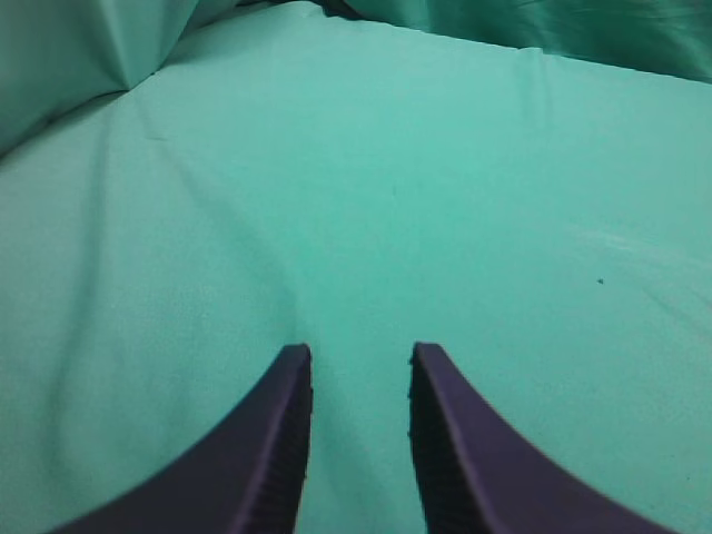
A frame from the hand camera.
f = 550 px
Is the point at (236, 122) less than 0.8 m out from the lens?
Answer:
Yes
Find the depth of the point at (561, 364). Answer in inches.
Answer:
Roughly 11.4 in
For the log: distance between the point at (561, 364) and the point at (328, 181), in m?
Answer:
Roughly 0.204 m
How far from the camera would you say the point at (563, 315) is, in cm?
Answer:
Roughly 31.6 cm
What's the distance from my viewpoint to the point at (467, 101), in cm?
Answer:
Roughly 51.3 cm
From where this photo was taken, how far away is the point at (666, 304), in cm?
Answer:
Roughly 32.9 cm
